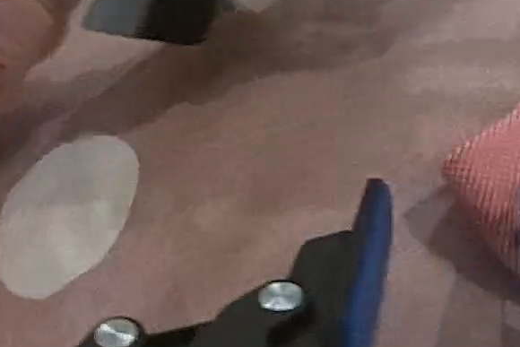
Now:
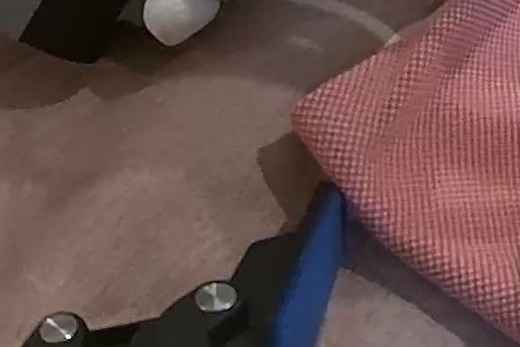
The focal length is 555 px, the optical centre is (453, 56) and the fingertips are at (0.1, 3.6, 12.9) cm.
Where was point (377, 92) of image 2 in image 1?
[517, 144]
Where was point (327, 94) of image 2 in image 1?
[478, 147]
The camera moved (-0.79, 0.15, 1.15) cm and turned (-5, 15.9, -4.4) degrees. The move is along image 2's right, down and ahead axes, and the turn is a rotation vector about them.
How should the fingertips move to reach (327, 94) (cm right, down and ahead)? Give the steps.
In image 1: (478, 147)
Lens distortion: too large to triangulate
Depth ≈ 12.4 cm
Right of the camera = (x − centre x) × depth ÷ focal length = (327 − 453) × 12.4 ÷ 555 = -2.8 cm
Down from the camera = (y − centre y) × depth ÷ focal length = (94 − 56) × 12.4 ÷ 555 = 0.8 cm
From the fingertips = (right, down, depth) − fingertips = (-2.8, 0.8, 12.4) − (0.1, 3.6, 12.9) = (-2.9, -2.8, -0.5) cm
Between the fingers? no
